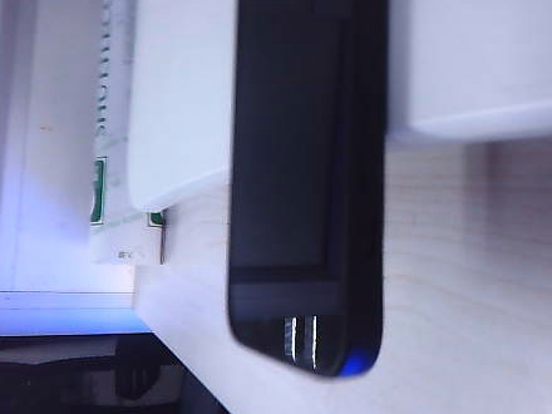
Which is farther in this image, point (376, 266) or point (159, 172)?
point (159, 172)

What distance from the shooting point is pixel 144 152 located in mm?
397

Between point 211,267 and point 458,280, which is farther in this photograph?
point 211,267

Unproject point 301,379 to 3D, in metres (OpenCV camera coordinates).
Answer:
(0.013, 0.089, 0.293)

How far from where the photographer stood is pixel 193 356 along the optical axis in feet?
1.52

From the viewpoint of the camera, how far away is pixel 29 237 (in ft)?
2.07

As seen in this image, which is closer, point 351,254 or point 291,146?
point 351,254

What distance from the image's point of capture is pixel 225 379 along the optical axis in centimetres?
39.7

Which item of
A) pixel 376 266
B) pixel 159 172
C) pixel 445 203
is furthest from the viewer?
pixel 159 172

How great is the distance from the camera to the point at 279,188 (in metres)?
0.17

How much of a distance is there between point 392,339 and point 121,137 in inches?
14.68

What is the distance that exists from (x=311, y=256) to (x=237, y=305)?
0.05m

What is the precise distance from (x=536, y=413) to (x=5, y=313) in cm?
59.9

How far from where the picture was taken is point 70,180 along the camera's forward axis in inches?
25.32

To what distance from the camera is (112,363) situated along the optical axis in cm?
155.5

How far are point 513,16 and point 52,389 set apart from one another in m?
1.63

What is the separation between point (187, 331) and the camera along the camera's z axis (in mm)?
486

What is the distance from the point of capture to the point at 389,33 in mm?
137

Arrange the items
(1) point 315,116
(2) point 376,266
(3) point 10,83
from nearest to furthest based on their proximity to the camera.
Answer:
(2) point 376,266
(1) point 315,116
(3) point 10,83

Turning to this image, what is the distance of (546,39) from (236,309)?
12.9cm

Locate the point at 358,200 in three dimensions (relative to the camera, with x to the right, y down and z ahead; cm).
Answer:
(1.9, -0.2, 13.0)

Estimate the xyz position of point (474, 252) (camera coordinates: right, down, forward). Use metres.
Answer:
(0.065, 0.015, 0.185)

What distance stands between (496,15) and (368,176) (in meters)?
0.04
